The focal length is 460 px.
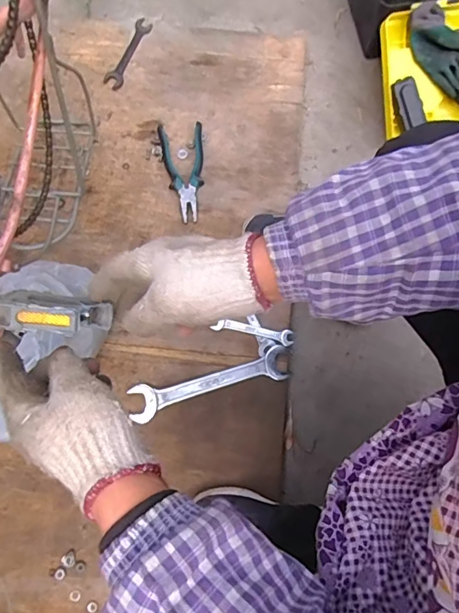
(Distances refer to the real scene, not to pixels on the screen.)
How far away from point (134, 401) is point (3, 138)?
55.7cm

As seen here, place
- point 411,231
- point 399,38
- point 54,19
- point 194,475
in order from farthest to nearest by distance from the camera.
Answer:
point 54,19 > point 399,38 > point 194,475 > point 411,231

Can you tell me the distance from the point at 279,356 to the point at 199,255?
47.5 centimetres

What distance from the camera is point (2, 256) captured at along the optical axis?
0.550 meters

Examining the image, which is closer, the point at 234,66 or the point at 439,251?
the point at 439,251

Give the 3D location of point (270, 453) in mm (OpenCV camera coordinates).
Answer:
(68, 244, 772)

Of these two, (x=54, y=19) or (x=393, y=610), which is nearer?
(x=393, y=610)

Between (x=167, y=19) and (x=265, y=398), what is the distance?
79.4cm

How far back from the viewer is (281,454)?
0.774 meters

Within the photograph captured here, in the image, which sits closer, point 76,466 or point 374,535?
point 76,466

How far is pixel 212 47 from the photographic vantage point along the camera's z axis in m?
0.926

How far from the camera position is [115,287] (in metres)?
0.406

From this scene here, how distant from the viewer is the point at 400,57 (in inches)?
33.52

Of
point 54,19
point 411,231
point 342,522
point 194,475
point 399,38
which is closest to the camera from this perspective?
point 411,231

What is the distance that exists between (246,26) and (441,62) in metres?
0.396

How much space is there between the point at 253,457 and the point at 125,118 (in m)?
0.669

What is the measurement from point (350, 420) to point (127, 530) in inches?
22.87

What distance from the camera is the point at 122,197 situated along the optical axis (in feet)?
2.825

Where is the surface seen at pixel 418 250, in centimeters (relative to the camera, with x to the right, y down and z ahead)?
(11.9, -3.5, 29.2)

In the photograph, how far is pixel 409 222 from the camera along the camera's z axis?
0.951 feet

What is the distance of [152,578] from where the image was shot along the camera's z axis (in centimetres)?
25.4

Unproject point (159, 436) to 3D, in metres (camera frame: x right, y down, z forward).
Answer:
(-0.114, 0.213, 0.761)

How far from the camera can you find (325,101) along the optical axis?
93.0cm
